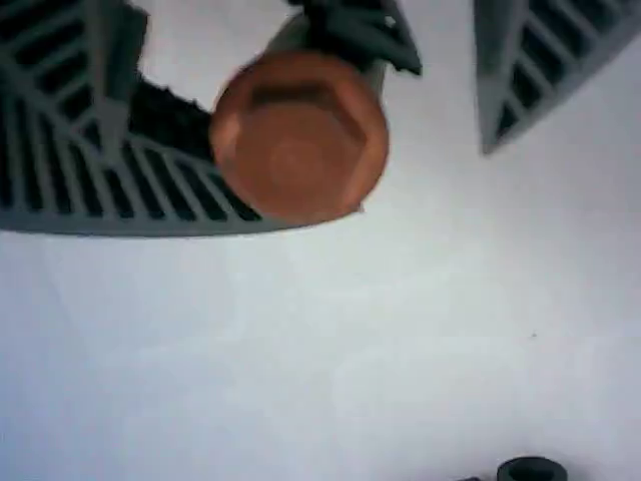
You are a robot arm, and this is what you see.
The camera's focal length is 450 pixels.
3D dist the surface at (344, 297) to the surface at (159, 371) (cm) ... 9.8
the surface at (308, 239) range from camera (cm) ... 24.7
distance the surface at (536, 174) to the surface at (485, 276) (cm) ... 7.9
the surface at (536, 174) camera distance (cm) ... 28.6
